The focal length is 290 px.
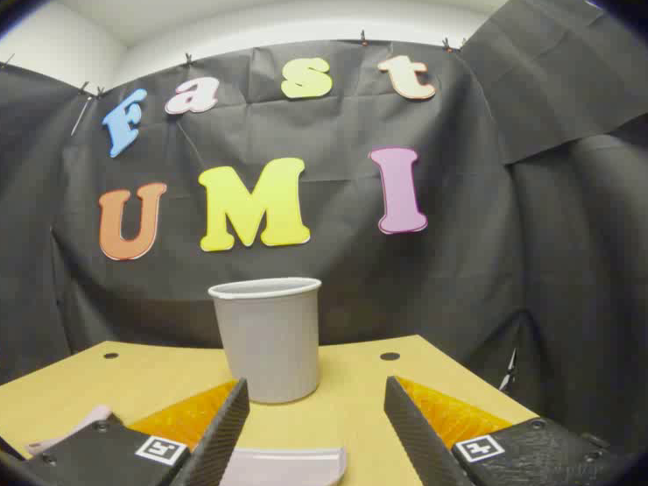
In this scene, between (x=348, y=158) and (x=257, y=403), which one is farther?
(x=348, y=158)

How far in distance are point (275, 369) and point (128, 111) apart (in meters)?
1.14

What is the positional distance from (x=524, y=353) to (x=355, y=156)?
2.987ft

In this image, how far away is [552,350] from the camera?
595mm

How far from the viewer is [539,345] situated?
0.66m

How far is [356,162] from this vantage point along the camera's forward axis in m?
0.83

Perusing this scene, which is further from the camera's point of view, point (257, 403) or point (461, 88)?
point (461, 88)

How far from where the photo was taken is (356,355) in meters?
0.67

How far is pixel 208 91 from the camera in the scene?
2.816 ft

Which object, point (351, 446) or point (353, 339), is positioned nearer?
point (351, 446)

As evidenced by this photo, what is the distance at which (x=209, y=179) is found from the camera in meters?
0.84

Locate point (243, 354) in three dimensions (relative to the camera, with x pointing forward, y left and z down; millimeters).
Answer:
(443, 138, 211)

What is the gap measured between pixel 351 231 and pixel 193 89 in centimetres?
84.3

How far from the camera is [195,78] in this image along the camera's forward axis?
86.2cm

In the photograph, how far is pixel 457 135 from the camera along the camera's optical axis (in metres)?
0.82

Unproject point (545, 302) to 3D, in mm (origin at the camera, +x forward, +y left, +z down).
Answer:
(656, -667, 173)

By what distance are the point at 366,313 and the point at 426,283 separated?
0.675 feet
